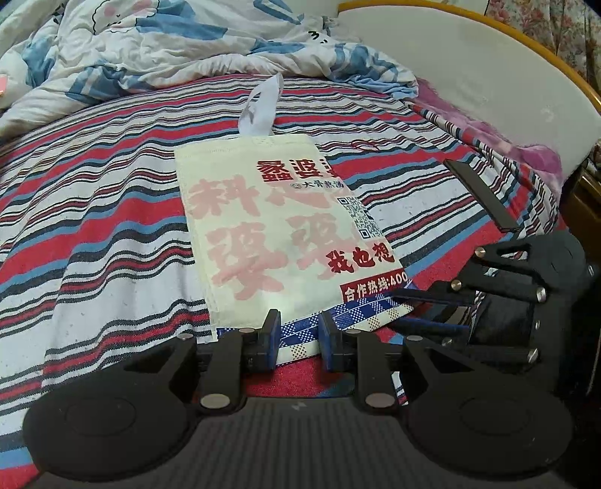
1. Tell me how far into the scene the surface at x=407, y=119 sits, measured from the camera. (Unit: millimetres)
Approx. 548 millimetres.
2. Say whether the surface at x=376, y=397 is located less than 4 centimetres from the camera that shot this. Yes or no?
No.
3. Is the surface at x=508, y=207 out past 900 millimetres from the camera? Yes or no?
No.
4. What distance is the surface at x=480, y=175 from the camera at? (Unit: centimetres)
Approx. 42.5 centimetres.
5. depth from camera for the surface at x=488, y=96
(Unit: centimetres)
Approx. 70.3 centimetres.
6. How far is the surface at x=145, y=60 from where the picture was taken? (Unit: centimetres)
Approx. 45.2 centimetres.
